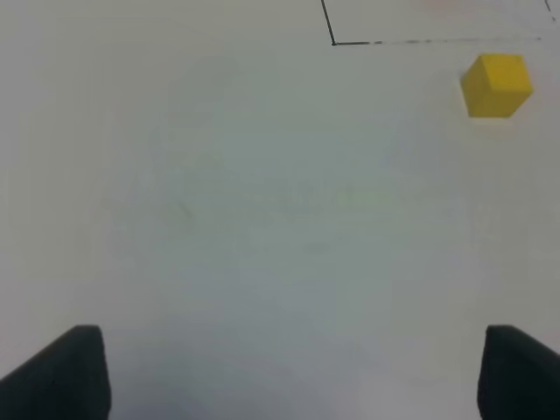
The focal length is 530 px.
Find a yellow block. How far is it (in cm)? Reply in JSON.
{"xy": [496, 85], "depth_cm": 45.0}
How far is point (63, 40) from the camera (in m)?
0.45
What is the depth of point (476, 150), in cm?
46.3
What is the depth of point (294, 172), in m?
0.42
